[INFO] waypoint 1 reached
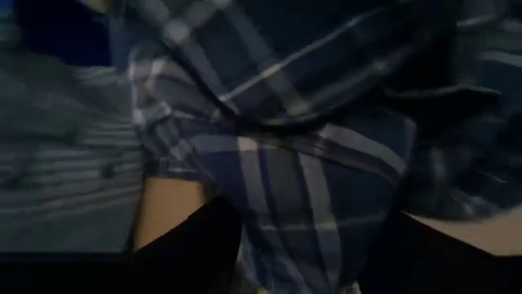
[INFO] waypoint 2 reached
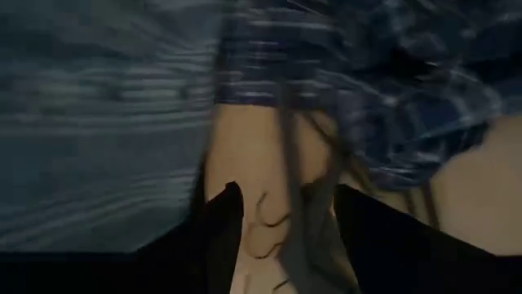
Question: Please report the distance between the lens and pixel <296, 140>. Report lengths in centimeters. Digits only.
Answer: 39.1

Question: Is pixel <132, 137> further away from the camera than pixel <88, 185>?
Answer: Yep

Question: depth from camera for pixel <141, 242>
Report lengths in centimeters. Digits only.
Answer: 31.5

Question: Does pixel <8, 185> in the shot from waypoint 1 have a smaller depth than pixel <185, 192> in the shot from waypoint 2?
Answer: Yep

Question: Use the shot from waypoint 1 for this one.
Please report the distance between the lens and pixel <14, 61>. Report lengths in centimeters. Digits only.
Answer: 32.9

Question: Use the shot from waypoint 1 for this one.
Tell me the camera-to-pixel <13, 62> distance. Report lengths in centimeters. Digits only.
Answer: 32.8

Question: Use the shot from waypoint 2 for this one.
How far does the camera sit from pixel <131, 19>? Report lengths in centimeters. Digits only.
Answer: 36.8

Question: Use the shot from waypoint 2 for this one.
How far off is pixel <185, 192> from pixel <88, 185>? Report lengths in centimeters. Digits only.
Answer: 14.8

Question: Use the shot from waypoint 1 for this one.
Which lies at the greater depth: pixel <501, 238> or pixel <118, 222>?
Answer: pixel <118, 222>

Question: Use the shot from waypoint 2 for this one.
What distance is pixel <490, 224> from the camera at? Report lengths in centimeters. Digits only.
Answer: 27.6

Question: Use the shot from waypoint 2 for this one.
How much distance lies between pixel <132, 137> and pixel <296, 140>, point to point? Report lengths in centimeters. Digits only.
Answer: 23.3

